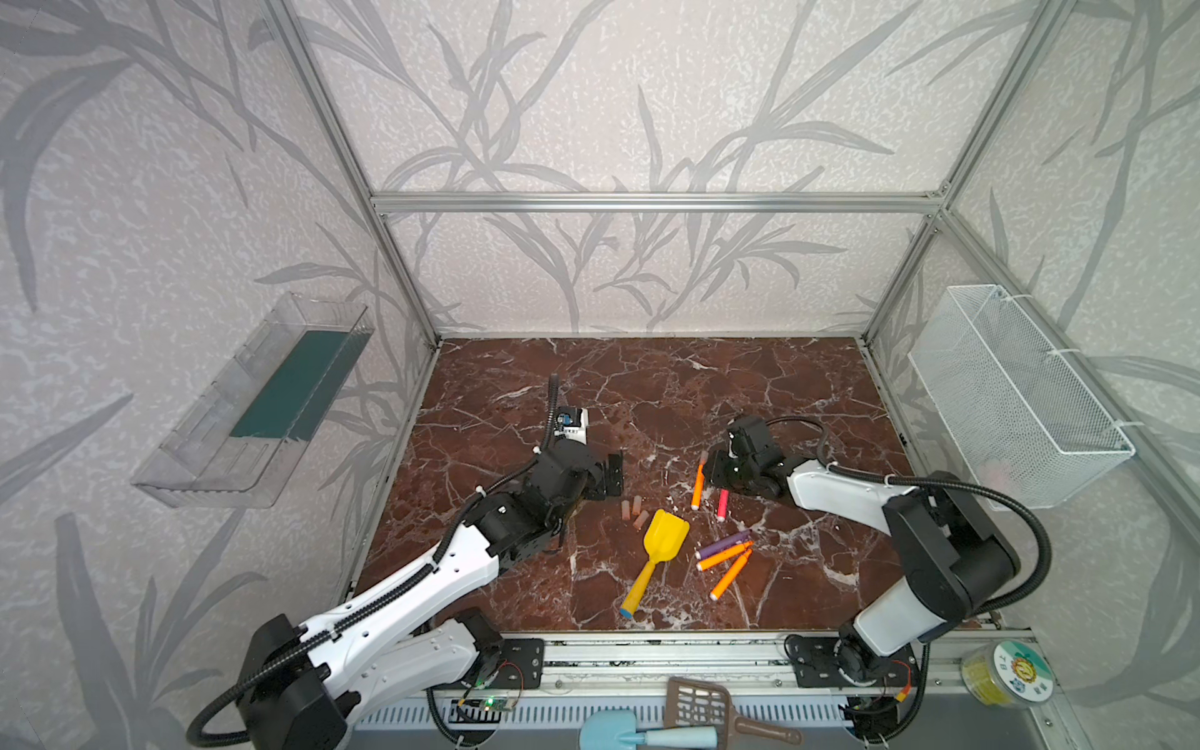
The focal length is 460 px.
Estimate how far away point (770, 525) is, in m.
0.91
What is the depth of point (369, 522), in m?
0.96
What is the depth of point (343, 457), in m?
0.91
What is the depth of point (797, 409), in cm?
109.1
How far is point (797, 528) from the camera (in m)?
0.91
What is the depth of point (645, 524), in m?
0.90
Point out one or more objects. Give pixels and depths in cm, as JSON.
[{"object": "aluminium mounting rail", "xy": [572, 662], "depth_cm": 76.8}, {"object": "yellow toy shovel", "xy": [665, 537], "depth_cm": 88.2}]
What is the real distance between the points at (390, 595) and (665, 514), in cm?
54.7
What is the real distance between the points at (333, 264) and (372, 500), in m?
0.50
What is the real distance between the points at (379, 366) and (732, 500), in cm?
83.2
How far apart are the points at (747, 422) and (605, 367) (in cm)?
51.3
